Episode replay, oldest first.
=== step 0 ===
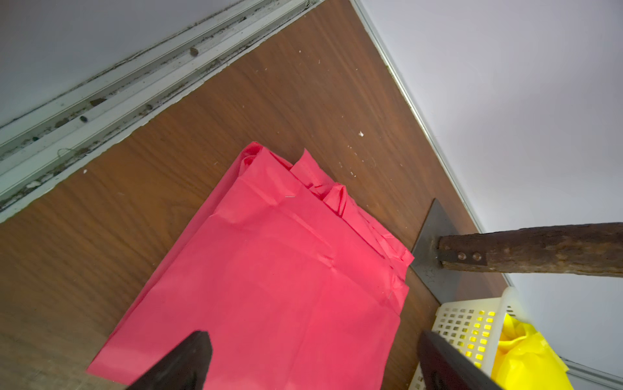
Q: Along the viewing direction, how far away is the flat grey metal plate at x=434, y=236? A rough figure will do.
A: The flat grey metal plate at x=434, y=236 appears at a camera distance of 410 mm.
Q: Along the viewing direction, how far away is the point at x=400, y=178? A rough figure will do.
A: The point at x=400, y=178 is at a depth of 386 mm.
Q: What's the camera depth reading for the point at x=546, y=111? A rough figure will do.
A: The distance between the lens and the point at x=546, y=111 is 332 mm.
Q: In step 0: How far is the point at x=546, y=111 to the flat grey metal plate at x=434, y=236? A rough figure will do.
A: The distance of the point at x=546, y=111 from the flat grey metal plate at x=434, y=236 is about 240 mm.
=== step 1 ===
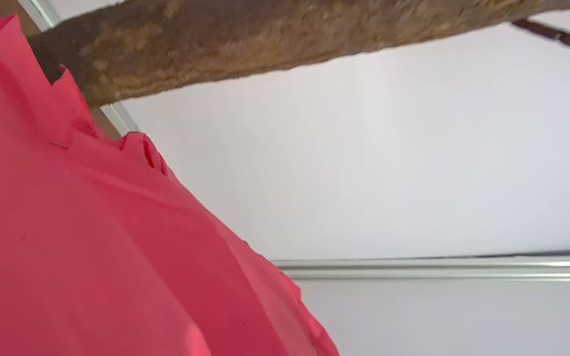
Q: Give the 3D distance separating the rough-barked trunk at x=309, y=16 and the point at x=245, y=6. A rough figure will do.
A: From the rough-barked trunk at x=309, y=16 to the point at x=245, y=6 it is 32 mm.
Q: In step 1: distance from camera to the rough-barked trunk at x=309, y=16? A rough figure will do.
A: The range from the camera to the rough-barked trunk at x=309, y=16 is 223 mm.
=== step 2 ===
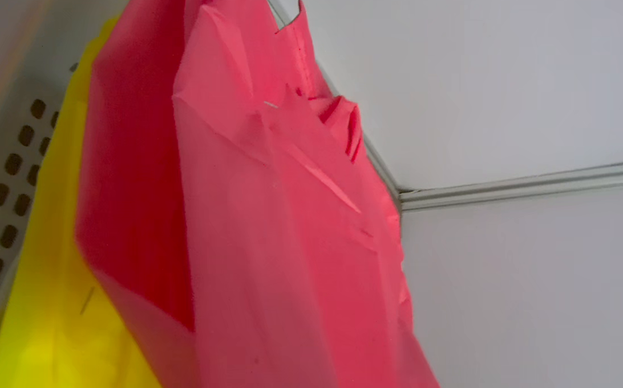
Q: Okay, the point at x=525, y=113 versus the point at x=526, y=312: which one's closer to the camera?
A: Between the point at x=525, y=113 and the point at x=526, y=312, the one closer to the camera is the point at x=525, y=113.
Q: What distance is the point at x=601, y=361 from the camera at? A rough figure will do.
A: The point at x=601, y=361 lies at roughly 571 mm from the camera.
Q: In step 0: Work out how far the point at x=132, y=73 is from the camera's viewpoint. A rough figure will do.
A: The point at x=132, y=73 is at a depth of 215 mm.
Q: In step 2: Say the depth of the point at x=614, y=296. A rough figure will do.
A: The camera sees the point at x=614, y=296 at a depth of 596 mm.
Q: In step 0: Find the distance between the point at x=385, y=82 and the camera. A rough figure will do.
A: From the lens, the point at x=385, y=82 is about 392 mm away.
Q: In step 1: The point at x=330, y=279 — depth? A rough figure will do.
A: The z-distance from the camera to the point at x=330, y=279 is 1002 mm.
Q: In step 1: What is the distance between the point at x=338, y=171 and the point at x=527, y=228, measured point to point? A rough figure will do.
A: The distance separating the point at x=338, y=171 and the point at x=527, y=228 is roughly 296 mm.
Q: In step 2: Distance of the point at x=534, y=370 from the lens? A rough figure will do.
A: The depth of the point at x=534, y=370 is 611 mm.
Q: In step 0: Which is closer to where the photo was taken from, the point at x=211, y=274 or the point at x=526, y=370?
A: Of the point at x=211, y=274 and the point at x=526, y=370, the shallower in depth is the point at x=211, y=274.
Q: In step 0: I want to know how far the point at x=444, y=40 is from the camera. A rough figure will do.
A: Along the camera's viewing axis, the point at x=444, y=40 is 350 mm out.
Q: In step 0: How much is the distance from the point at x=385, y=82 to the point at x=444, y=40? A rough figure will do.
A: The point at x=385, y=82 and the point at x=444, y=40 are 100 mm apart.
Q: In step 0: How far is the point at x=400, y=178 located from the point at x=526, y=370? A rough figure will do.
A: The distance separating the point at x=400, y=178 and the point at x=526, y=370 is roughly 314 mm.
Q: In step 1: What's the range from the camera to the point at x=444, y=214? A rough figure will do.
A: The z-distance from the camera to the point at x=444, y=214 is 795 mm.
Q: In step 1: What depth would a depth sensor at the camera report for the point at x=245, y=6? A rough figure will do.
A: The camera is separated from the point at x=245, y=6 by 230 mm.
